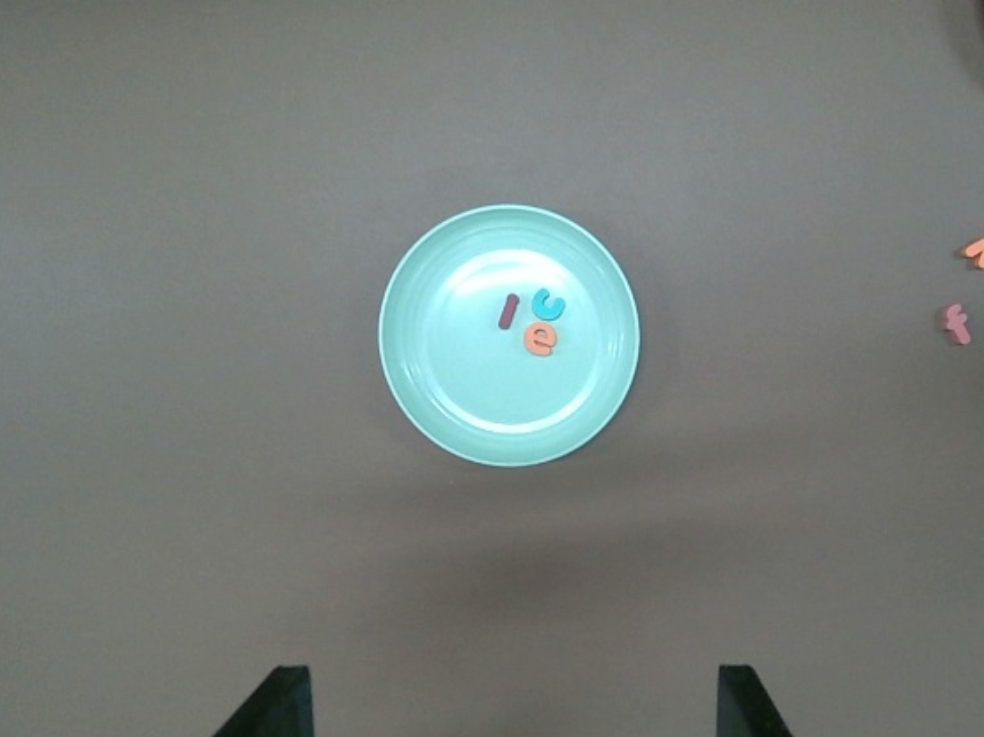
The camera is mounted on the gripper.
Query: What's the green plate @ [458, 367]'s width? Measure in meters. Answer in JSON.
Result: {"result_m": 0.198}
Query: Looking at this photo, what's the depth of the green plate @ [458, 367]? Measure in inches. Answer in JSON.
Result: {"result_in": 21.2}
